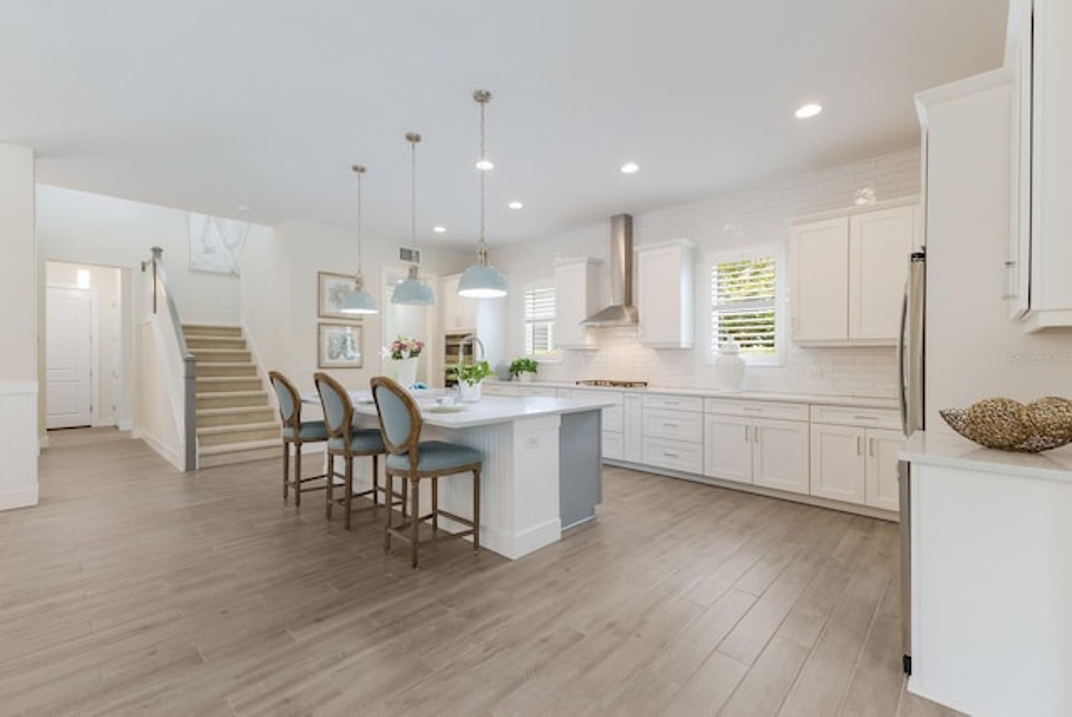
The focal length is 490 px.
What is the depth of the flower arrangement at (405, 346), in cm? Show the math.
Opposite edges: (386, 348), (423, 348)
True size ≈ 29.7 cm
Size in the image = 423 - 386 = 37 px
Distance from the camera = focal length · true size / size in the image = 490 · 29.7 / 37 = 393.3 cm
